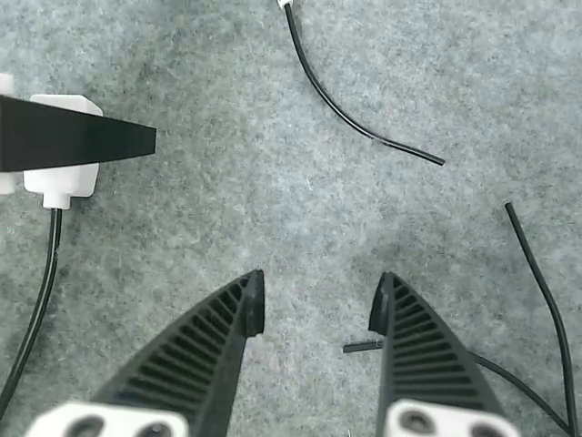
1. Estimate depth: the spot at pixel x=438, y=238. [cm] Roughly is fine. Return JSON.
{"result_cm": 22}
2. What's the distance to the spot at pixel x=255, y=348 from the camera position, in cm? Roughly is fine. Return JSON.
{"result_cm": 21}
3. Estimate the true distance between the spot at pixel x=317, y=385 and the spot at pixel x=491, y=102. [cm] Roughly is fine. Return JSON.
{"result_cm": 18}
